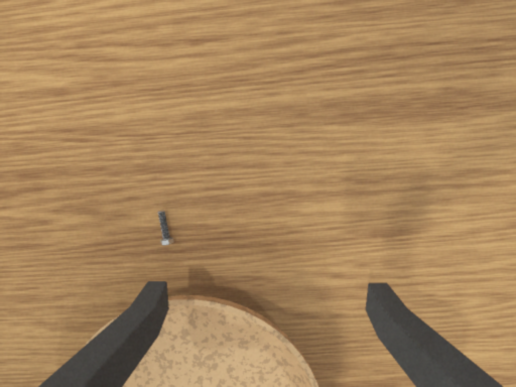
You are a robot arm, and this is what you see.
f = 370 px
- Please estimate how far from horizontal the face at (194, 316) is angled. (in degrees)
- 0°
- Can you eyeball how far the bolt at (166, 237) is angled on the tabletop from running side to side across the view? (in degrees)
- 82°
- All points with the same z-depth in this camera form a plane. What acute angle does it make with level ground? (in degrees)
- 11°
